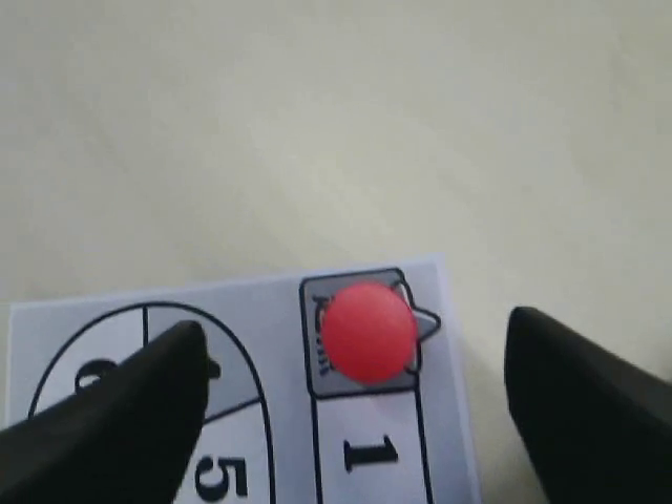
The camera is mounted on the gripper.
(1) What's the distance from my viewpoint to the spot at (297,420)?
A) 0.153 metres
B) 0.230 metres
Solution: B) 0.230 metres
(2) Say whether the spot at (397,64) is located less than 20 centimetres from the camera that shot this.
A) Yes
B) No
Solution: B) No
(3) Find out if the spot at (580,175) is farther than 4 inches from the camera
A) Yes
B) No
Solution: A) Yes
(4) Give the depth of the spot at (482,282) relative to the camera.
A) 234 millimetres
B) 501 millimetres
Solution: A) 234 millimetres
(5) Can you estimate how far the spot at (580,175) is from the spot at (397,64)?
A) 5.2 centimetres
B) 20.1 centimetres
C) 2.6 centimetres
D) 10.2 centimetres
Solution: D) 10.2 centimetres
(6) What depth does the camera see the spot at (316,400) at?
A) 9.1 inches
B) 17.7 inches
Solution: A) 9.1 inches
